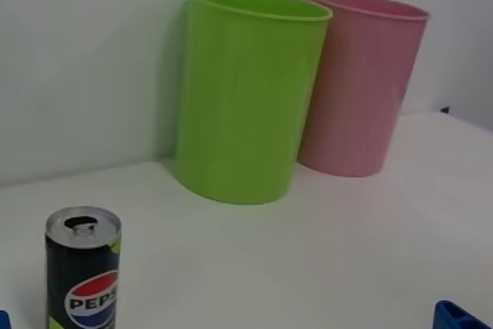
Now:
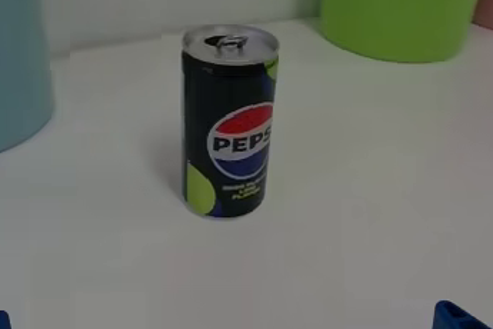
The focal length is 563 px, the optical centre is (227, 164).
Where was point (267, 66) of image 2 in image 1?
[112, 245]
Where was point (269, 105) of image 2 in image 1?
[114, 272]
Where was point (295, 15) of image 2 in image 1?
[154, 156]
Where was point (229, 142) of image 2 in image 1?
[82, 302]
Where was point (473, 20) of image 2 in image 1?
[297, 160]
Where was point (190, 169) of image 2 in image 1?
[51, 321]
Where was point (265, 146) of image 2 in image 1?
[112, 302]
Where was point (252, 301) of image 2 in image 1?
out of view
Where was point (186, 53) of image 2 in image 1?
[48, 236]
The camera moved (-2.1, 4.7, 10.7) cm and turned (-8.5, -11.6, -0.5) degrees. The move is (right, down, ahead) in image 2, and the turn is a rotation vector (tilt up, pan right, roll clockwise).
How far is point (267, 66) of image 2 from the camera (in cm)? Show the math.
In image 1: (112, 245)
Lens distortion: small
Without the rotation = (112, 245) rotated by (8.5, 11.6, 0.5) degrees = (228, 159)
Shift in y = 159 − 66 = 93 px
Pixels from centre = 159 − 164 = -5 px
Depth = (focal length × move down − pixels from centre × move ahead) ÷ shift = (563 × 4.7 − (-5) × 10.7) ÷ 93 = (2646.1 − (-53.5)) ÷ 93 = 2699.6 ÷ 93 = 29.0 cm
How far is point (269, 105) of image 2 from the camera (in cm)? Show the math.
In image 1: (114, 272)
Lens distortion: small
Without the rotation = (114, 272) rotated by (8.5, 11.6, 0.5) degrees = (230, 185)
Shift in y = 185 − 105 = 80 px
Pixels from centre = 185 − 164 = 21 px
Depth = (focal length × move down − pixels from centre × move ahead) ÷ shift = (563 × 4.7 − 21 × 10.7) ÷ 80 = (2646.1 − 224.7) ÷ 80 = 2421.4 ÷ 80 = 30.3 cm
